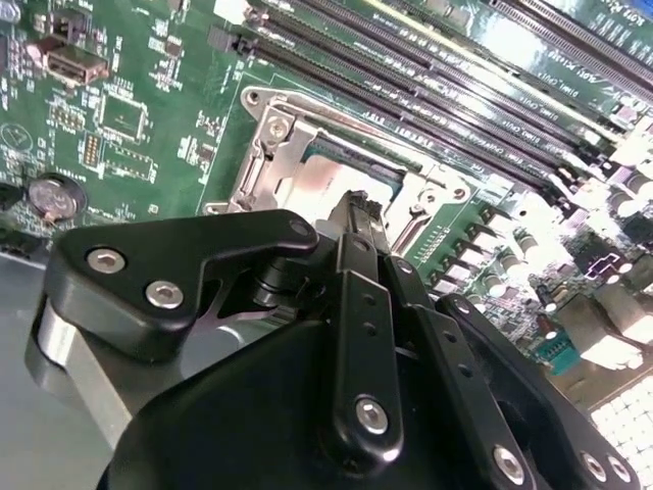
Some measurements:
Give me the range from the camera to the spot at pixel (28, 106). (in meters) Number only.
0.159
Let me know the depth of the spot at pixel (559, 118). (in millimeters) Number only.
152
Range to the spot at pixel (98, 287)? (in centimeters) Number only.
6.9
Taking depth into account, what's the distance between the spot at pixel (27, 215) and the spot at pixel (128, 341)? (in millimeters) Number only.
162
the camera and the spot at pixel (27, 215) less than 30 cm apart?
Yes.
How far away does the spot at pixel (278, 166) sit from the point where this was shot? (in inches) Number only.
6.4
